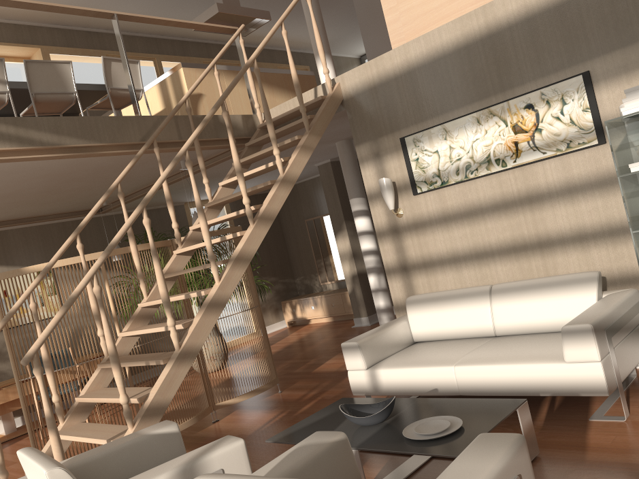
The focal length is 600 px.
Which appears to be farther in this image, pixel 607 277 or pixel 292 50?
pixel 292 50

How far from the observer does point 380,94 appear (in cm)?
509

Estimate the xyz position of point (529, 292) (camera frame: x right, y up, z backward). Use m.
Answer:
(1.40, -0.35, -4.02)

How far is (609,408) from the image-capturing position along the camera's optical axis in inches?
136

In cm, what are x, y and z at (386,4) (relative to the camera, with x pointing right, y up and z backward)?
(57, 199, -513)

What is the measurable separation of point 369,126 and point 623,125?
213 cm

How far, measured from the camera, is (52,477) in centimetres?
226

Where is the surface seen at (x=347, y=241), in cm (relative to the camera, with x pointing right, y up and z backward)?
(39, -2, -852)

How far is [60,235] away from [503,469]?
7356 mm

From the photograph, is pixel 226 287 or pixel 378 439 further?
pixel 226 287

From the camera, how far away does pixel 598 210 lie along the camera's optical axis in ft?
13.4

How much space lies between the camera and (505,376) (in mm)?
3498

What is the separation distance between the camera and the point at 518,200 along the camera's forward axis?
444 cm

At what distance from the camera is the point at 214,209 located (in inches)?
207

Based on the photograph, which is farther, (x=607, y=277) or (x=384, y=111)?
(x=384, y=111)

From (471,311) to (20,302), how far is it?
308 centimetres

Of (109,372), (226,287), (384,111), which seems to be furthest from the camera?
(384,111)

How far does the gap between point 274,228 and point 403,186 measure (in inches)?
231

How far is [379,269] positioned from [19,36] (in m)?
5.67

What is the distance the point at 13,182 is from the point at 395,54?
11.6ft

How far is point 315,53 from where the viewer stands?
7094mm

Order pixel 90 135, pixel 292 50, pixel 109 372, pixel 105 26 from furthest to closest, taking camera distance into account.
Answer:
1. pixel 292 50
2. pixel 105 26
3. pixel 90 135
4. pixel 109 372

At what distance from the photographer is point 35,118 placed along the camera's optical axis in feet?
14.5
